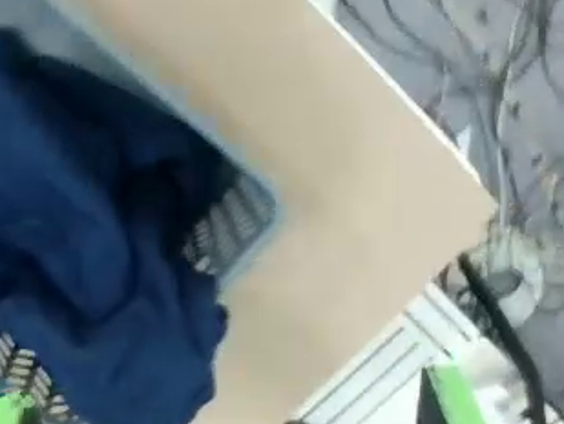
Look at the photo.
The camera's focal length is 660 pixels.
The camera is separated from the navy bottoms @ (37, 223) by 0.418 metres.
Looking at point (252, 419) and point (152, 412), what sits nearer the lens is point (152, 412).
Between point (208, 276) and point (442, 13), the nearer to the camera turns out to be point (208, 276).
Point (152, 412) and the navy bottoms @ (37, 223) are 0.144 metres apart.
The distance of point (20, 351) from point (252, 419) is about 0.224 metres.
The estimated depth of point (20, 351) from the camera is 0.441 metres.
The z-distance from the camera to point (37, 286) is 0.406 metres.
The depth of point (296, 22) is 0.480 metres.
